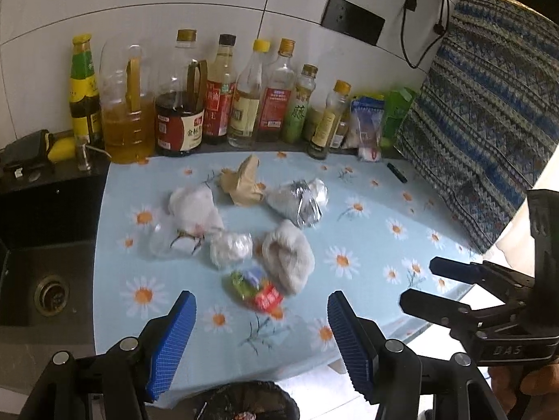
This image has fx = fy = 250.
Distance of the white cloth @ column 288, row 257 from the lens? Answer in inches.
13.1 inches
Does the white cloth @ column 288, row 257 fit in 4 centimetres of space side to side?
no
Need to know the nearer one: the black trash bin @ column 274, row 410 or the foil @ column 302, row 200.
the foil
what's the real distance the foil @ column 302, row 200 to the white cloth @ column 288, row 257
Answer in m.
0.107 metres
